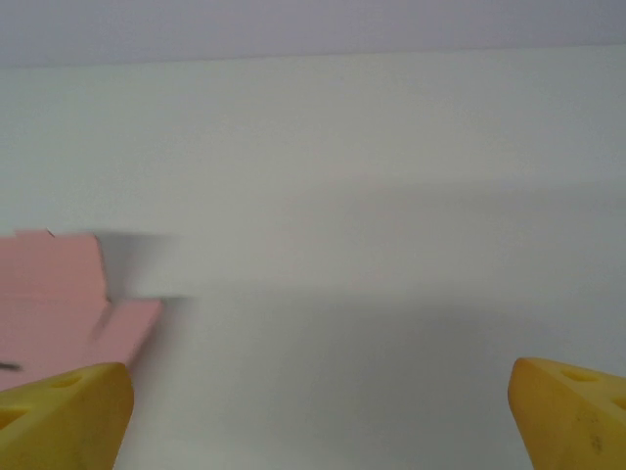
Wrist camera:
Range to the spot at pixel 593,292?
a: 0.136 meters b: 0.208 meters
b
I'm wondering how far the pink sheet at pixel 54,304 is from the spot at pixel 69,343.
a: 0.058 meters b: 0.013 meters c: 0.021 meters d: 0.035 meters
d
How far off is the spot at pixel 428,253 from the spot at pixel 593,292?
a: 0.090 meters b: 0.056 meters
a
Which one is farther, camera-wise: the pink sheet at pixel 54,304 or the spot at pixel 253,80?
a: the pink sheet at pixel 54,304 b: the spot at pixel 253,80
b
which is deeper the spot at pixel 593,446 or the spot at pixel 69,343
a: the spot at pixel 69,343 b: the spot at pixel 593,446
a
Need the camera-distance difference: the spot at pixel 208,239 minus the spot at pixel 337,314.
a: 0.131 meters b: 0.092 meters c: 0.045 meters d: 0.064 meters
c
